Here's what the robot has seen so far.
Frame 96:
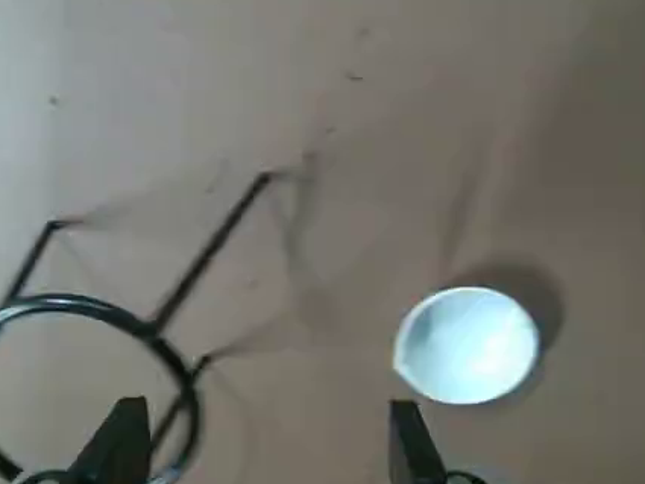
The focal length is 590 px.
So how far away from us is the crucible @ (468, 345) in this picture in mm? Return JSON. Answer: {"estimate_mm": 307}
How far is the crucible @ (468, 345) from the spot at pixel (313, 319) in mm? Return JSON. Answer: {"estimate_mm": 81}
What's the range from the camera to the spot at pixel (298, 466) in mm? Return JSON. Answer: {"estimate_mm": 353}
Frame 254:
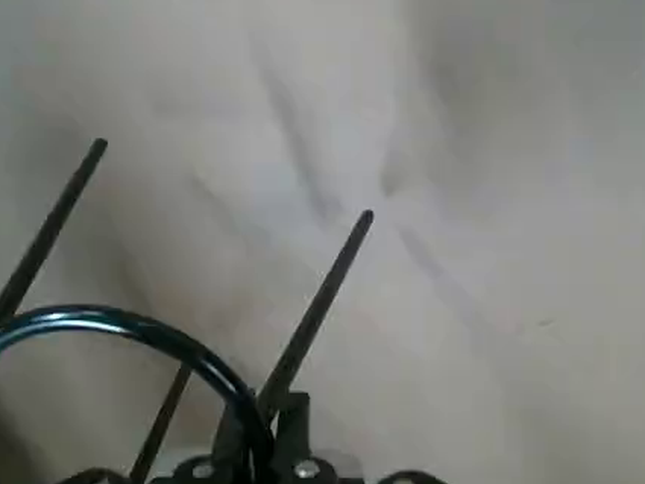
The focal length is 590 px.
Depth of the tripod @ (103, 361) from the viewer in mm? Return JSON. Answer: {"estimate_mm": 317}
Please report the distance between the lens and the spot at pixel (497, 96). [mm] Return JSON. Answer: {"estimate_mm": 237}
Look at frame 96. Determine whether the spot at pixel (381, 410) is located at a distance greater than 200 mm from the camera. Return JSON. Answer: {"estimate": true}
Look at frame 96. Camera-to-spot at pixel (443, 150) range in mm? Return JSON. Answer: {"estimate_mm": 277}
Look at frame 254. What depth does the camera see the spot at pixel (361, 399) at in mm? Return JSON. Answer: {"estimate_mm": 297}
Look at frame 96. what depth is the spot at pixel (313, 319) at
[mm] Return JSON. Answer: {"estimate_mm": 314}
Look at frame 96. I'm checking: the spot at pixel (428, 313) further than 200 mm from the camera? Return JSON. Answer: {"estimate": true}
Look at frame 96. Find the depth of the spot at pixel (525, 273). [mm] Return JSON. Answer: {"estimate_mm": 300}
